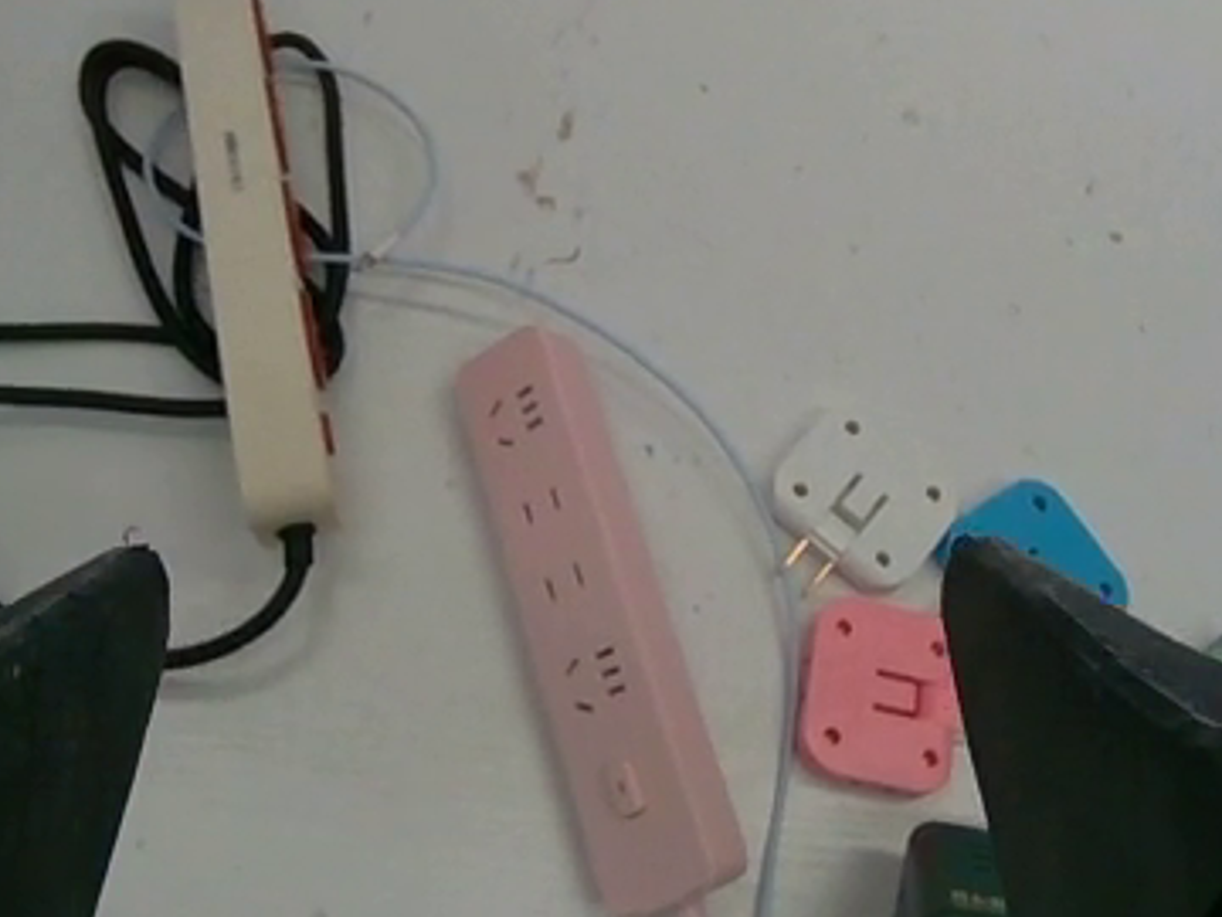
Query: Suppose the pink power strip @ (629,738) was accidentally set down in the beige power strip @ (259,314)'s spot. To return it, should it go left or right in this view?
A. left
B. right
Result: B
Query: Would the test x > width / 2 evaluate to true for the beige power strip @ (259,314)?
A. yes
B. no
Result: B
